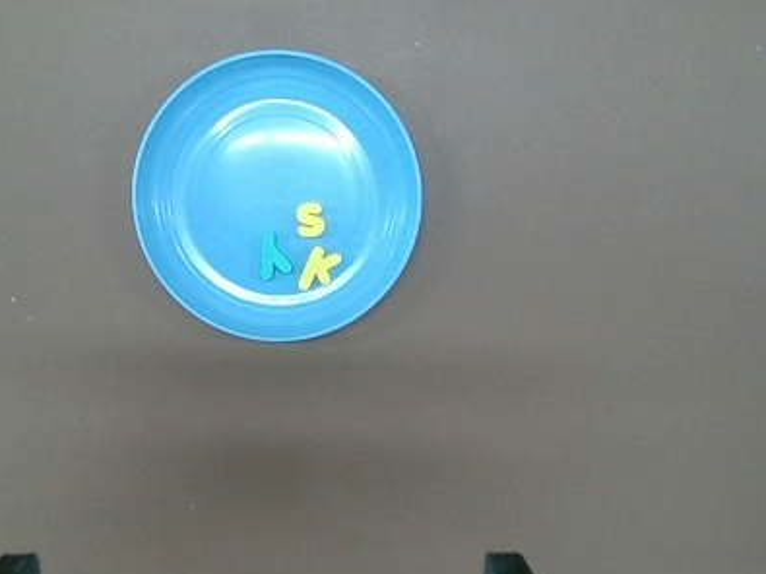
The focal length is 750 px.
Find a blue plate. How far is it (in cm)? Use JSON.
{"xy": [210, 181], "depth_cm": 52.8}
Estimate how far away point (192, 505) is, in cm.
56.5
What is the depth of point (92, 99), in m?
0.529
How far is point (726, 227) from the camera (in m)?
0.532
